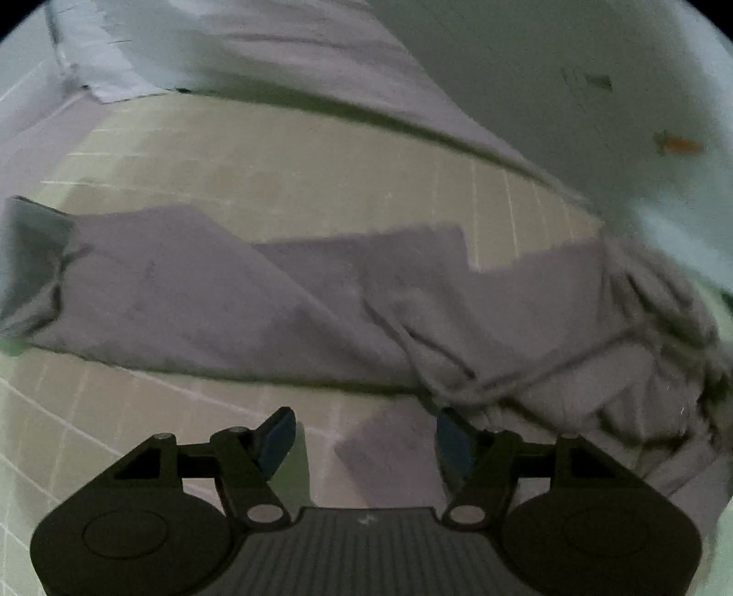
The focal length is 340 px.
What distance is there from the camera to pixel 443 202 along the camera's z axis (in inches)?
11.61

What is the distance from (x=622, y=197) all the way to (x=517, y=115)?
157 millimetres

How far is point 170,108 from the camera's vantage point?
30.2 centimetres

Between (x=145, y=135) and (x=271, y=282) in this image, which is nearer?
(x=271, y=282)

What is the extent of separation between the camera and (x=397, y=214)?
0.275 metres

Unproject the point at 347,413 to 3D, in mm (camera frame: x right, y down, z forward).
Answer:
(-12, 51, 191)

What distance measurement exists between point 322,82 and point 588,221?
344mm

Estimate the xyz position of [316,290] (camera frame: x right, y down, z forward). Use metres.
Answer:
(-0.035, -0.024, 0.227)

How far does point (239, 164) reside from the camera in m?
0.272

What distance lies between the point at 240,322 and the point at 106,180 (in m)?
0.231

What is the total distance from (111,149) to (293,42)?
0.231 metres

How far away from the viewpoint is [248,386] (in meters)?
0.189

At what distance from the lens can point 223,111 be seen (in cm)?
30.9

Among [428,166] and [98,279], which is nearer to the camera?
[98,279]

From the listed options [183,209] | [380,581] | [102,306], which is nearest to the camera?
[380,581]

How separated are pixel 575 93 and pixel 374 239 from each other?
0.769 feet

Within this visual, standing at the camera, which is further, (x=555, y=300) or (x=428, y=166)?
(x=428, y=166)

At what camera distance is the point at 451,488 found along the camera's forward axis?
170 mm

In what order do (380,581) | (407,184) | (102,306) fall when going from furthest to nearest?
(407,184)
(102,306)
(380,581)

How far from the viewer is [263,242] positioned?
0.238m

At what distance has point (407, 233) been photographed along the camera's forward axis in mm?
262

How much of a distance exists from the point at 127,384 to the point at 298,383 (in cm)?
11.3

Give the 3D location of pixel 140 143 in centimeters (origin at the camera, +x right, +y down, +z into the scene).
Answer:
(-25.0, -20.0, 26.8)
